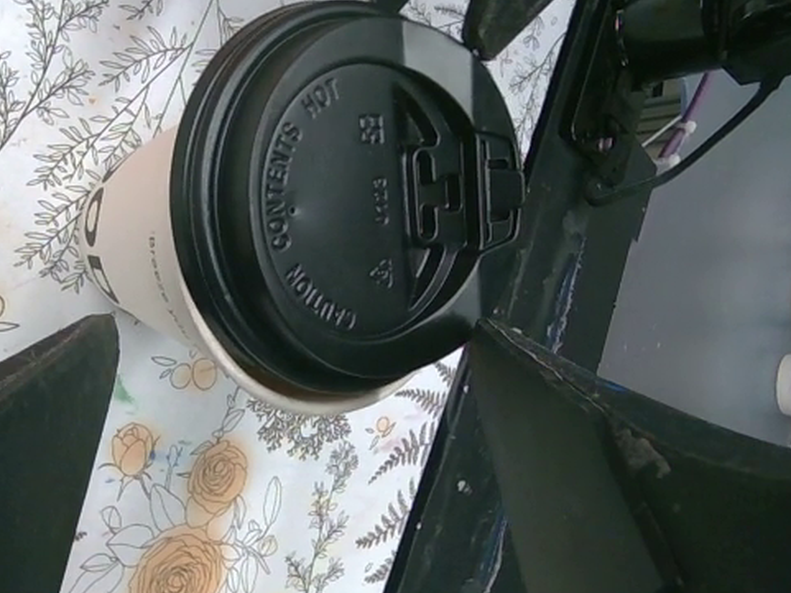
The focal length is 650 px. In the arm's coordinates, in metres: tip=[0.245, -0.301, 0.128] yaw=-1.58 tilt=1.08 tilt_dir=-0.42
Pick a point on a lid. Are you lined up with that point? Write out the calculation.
Lid: pixel (347, 184)
Going straight down, the gripper lands at: (293, 333)
Gap right in the image ≈ -0.006 m (measured in the arm's xy plane; from this camera angle, the point appears right of the landing spot)
Gap up in the image ≈ 0.030 m
Image right, in the arm's axes = (cos(yaw), sin(yaw)) = (cos(-1.58), sin(-1.58)) = (-0.009, -1.000)
Image up, in the arm's axes = (-sin(yaw), cos(yaw)) = (1.000, -0.009)
Move = gap right × image right + gap up × image up = -0.006 × (-0.009, -1.000) + 0.030 × (1.000, -0.009) = (0.030, 0.006) m
Goal = tip + move = (0.245, -0.301) + (0.030, 0.006) = (0.275, -0.295) m
Length of the move = √(0.030² + 0.006²) = 0.031 m
Lined up (within 0.02 m)? 0.031 ≥ 0.02, so no
